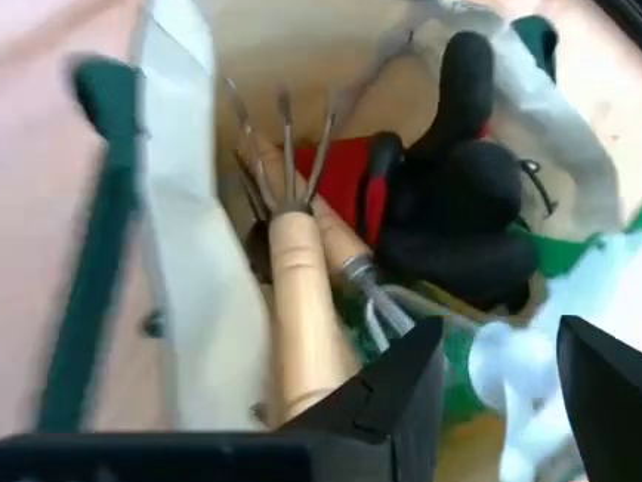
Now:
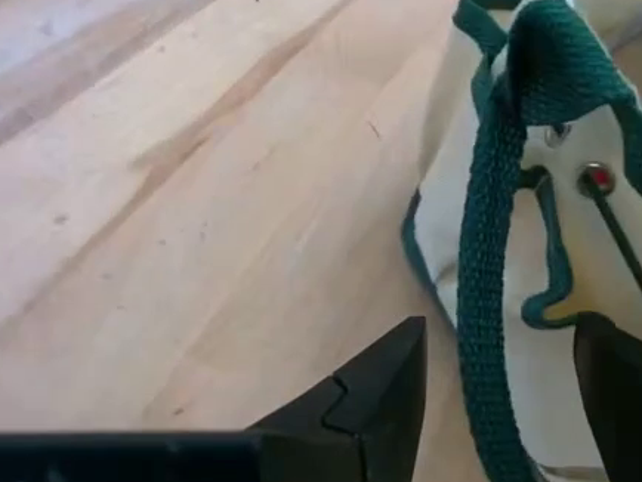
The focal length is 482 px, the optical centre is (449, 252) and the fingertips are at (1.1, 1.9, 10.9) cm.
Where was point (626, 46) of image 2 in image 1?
[390, 62]
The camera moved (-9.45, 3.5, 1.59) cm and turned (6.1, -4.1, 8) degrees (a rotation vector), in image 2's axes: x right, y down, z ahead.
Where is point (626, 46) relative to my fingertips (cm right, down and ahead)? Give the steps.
Same point in image 1: (390, 62)
Lens distortion: small
With the camera's turn undone = (390, 62) rotated by (-6.1, 4.1, -8) degrees = (405, 127)
Disparity in x = 405 - 626 = -221 px
Pixels from centre = 405 - 449 = -44 px
Depth = (focal length × move right - pixels from centre × move ahead) / disparity = (482 × (-9.45) - (-44) × 1.59) / (-221) = (-4554.9 - (-69.96)) / (-221) = -4484.94 / (-221) = 20.3 cm
Right of the camera = (x - centre x) × depth / focal length = (626 - 449) × 20.3 / 482 = 7.5 cm
Down from the camera = (y - centre y) × depth / focal length = (46 - 252) × 20.3 / 482 = -8.7 cm
From the fingertips = (right, down, depth) - fingertips = (7.5, -8.7, 20.3) - (1.1, 1.9, 10.9) = (6.4, -10.6, 9.4) cm
Is that point where the fingertips would close? no
